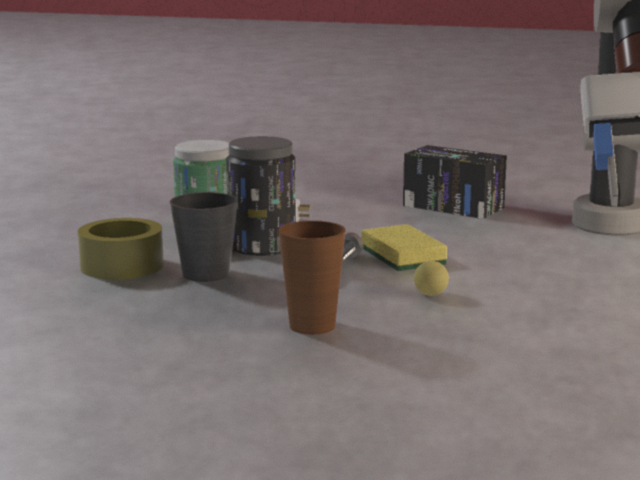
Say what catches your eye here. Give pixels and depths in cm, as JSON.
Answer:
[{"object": "box", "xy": [454, 181], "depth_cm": 161.1}, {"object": "cup", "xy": [204, 234], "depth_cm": 131.7}]

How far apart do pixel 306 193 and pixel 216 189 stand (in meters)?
0.189

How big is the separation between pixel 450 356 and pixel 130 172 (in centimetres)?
90.3

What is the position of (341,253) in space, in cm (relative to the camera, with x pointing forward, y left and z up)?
(116.7, -2.2, -1.4)

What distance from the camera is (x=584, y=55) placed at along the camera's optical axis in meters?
3.249

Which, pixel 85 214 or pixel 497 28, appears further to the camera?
pixel 497 28

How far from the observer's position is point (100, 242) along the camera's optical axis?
1.339 meters

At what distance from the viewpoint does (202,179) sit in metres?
1.591

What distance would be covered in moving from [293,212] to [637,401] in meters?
0.562

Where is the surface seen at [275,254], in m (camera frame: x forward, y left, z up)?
(1.443, 0.057, -0.019)

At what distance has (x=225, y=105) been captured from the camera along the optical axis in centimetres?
247.7

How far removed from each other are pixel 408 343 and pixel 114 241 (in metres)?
0.393

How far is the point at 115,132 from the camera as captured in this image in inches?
86.39

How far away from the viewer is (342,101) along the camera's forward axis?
2524mm

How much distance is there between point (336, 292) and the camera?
117.8cm

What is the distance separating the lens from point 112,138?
2140 millimetres

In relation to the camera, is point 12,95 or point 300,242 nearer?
point 300,242

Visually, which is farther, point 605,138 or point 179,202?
point 179,202
